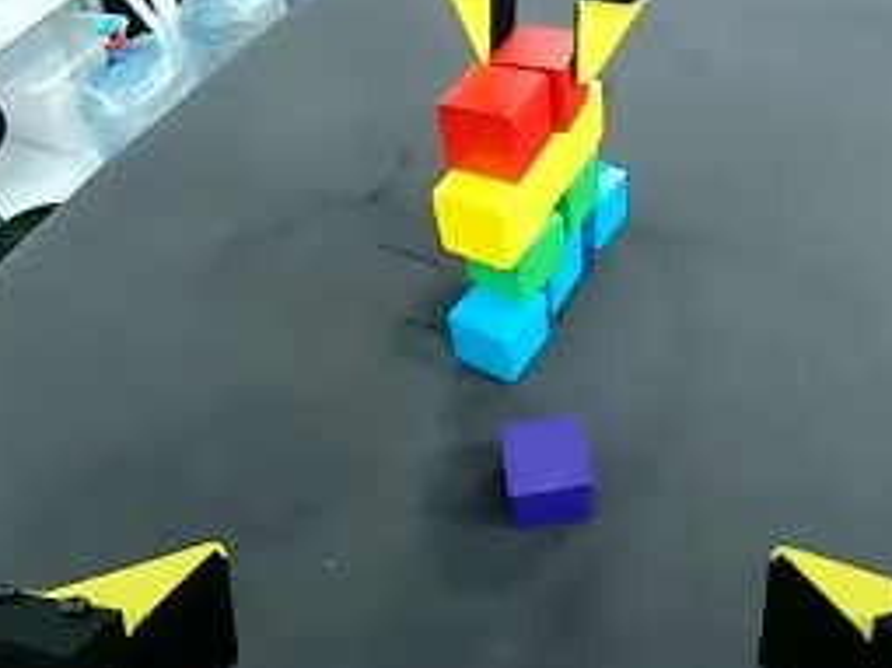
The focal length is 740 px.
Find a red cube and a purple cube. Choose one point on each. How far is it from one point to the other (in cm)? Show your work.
Red cube: pixel (498, 124), depth ≈ 24.8 cm
Purple cube: pixel (543, 449), depth ≈ 26.0 cm
Difference in the image plane ≈ 11.5 cm
Depth difference = 26.0 - 24.8 = 1.2 cm
Straight-line distance = √(difference in the image plane² + depth difference²) = √(11.5² + 1.2²) = 11.6 cm
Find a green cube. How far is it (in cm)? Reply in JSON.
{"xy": [519, 281], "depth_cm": 28.9}
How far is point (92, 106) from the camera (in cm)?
133.4
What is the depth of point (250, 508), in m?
0.285
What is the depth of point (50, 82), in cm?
140.5
